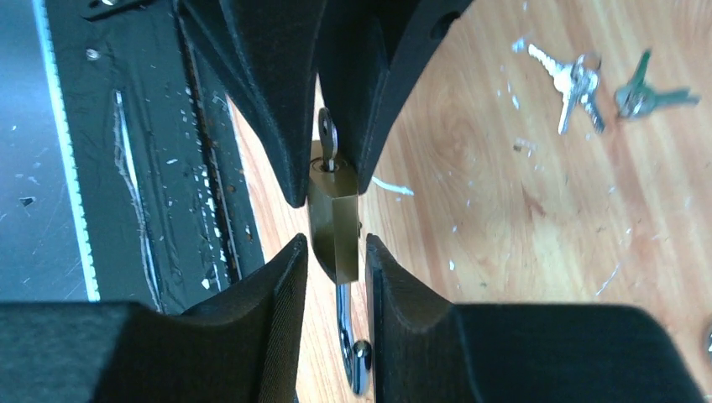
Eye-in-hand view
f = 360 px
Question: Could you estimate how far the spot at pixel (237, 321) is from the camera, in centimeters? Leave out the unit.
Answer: 6.5

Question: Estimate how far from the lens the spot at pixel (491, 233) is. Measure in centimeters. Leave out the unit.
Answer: 25.6

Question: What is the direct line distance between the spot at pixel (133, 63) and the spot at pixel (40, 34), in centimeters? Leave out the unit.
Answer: 9.8

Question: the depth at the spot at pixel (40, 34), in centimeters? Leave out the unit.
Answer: 32.1

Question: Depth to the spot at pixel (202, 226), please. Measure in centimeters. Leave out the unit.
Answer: 29.3

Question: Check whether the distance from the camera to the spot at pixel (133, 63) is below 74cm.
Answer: yes

